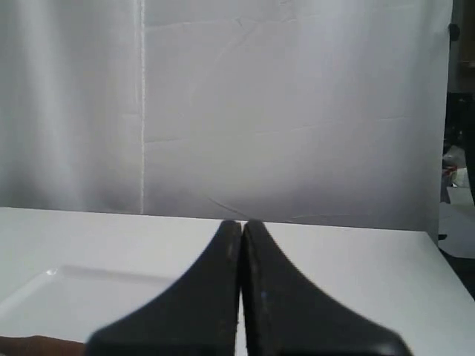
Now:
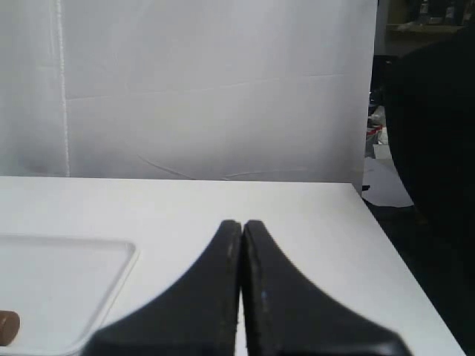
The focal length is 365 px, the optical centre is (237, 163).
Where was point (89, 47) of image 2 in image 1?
[167, 96]
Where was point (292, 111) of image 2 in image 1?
[360, 154]
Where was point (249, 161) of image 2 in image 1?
[314, 204]
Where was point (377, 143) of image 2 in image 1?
[451, 185]
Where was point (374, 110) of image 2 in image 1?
[447, 150]
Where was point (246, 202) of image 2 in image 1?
[313, 247]
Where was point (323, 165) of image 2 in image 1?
[394, 211]
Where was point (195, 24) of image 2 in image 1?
[263, 73]
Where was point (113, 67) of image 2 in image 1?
[187, 114]
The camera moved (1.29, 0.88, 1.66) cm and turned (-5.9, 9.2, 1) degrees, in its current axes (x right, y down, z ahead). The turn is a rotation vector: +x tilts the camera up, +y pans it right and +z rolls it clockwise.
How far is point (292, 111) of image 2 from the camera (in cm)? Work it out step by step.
Match in image 1: (360, 154)
Lens distortion: small
With the camera's turn undone = (360, 154) rotated by (5.9, -9.2, -1) degrees = (298, 116)
Parallax in x = 298 - 292 = 6 px, too small to triangulate
Depth by eye ≈ 79.3 cm
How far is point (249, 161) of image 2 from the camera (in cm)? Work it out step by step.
Match in image 1: (314, 204)
Lens distortion: small
With the camera's turn undone = (314, 204) rotated by (5.9, -9.2, -1) degrees = (254, 165)
Parallax in x = 254 - 249 = 5 px, too small to triangulate
Depth by eye ≈ 82.8 cm
